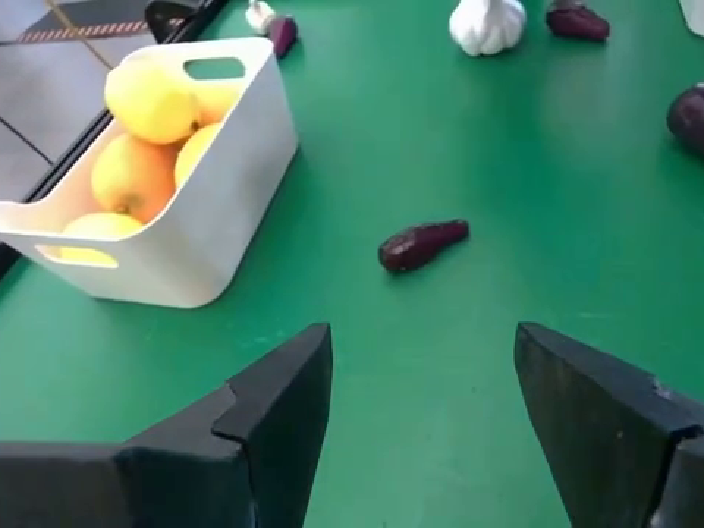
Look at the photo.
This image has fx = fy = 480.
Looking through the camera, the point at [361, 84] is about 43.4 cm away.
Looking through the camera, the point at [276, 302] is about 30.4 cm away.
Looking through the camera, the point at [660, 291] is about 24.1 cm away.
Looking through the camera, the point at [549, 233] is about 28.2 cm away.
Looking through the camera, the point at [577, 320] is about 24.4 cm away.
